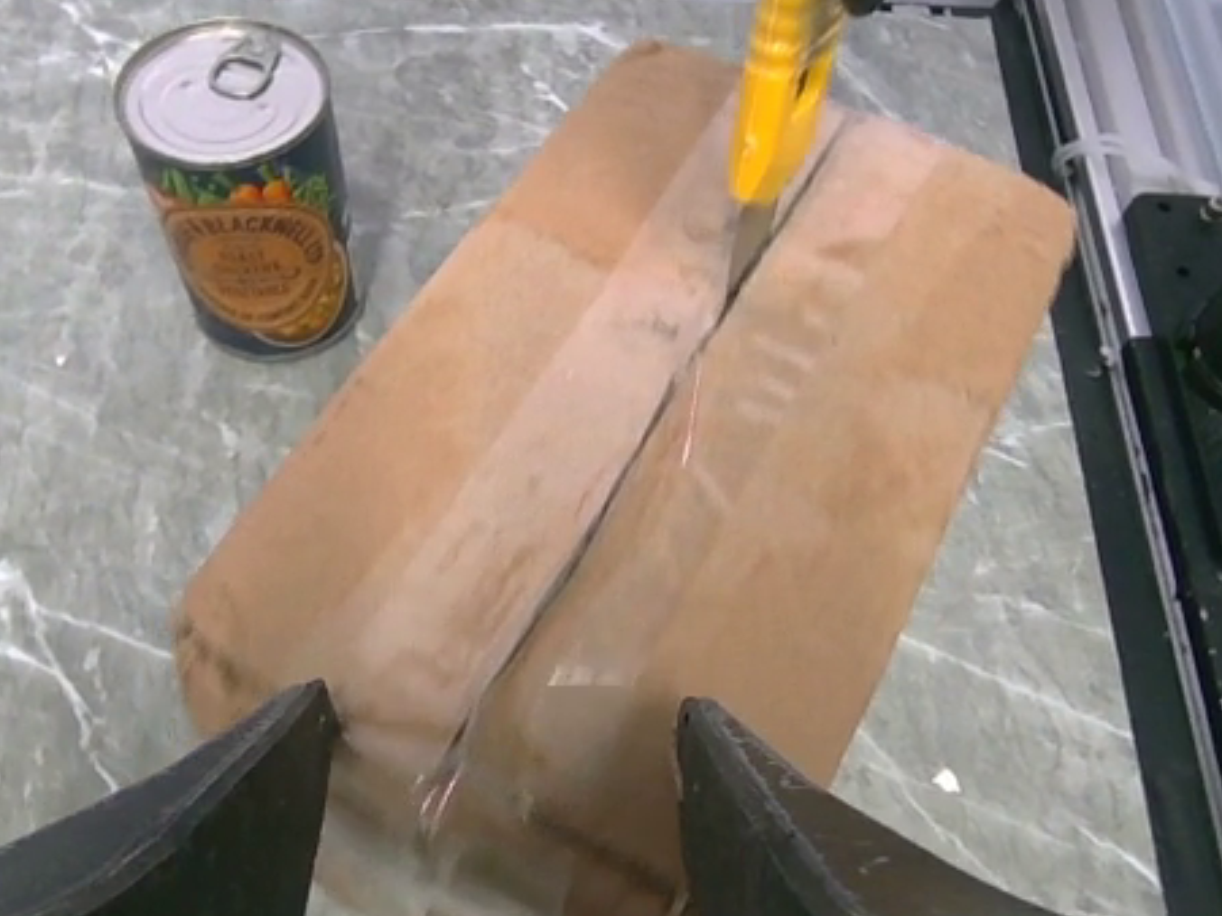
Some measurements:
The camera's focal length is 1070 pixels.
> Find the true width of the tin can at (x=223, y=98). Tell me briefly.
I'd say 0.067 metres.
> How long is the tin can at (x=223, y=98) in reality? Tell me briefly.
Somewhere around 0.124 metres.
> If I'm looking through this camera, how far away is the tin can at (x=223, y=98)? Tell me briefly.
0.372 metres or so.
